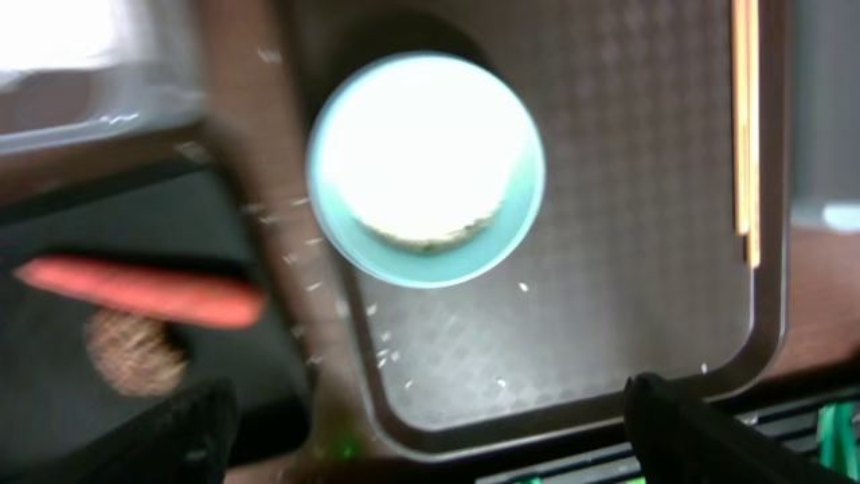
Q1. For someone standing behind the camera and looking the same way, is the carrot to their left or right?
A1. left

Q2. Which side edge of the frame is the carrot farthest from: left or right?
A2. right

